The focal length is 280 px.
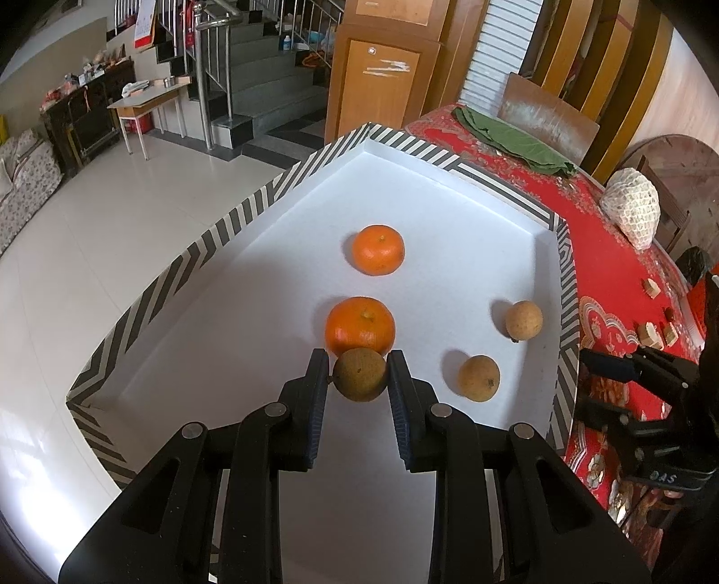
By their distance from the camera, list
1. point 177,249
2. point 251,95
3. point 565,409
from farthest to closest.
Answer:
point 251,95 → point 177,249 → point 565,409

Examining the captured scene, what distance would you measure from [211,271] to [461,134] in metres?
0.410

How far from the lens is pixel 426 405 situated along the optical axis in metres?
0.082

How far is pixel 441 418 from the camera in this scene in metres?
0.074

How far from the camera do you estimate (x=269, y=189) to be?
0.166 metres

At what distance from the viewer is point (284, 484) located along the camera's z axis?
0.103 m

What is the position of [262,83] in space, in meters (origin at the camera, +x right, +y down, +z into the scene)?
(-0.779, -1.741, 1.707)

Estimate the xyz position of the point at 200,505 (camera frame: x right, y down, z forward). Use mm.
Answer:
(-37, 51, 44)

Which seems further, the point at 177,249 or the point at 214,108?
the point at 214,108

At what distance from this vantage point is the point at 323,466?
0.112 metres

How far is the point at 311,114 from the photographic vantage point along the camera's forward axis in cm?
207.3

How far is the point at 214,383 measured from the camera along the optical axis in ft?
0.407

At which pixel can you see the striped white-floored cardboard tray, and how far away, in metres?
(215, 234), 0.140 metres

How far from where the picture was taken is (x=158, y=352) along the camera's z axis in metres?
0.125

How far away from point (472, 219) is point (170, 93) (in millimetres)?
2261

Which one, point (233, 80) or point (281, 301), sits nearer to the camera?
point (281, 301)

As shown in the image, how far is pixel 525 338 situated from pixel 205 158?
201.3cm

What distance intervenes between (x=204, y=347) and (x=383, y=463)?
111mm
